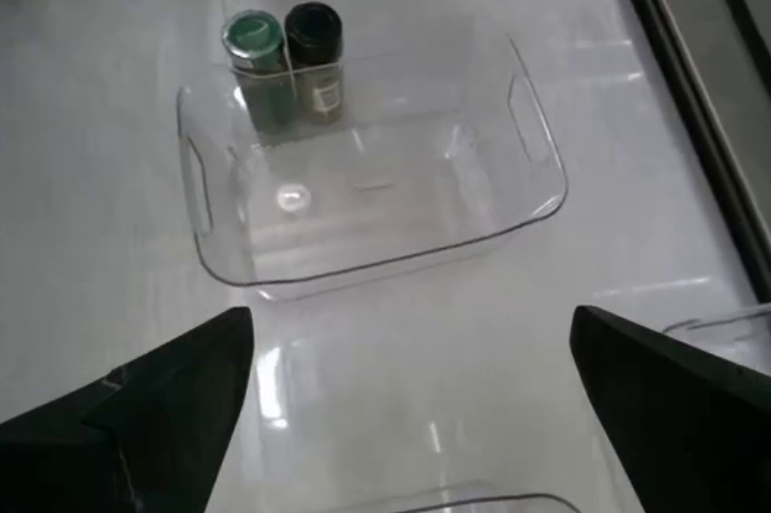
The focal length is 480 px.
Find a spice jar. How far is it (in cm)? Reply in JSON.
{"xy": [314, 21], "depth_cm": 36.2}
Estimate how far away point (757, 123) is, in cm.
47.5
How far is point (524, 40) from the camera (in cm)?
49.6
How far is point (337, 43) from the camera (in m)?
0.365
